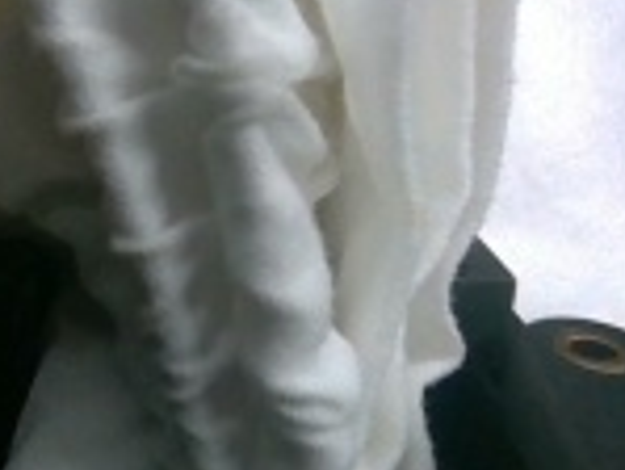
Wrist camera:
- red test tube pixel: not in frame
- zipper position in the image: not visible
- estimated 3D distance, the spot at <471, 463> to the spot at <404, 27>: 4 cm
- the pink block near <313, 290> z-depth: no pink block visible
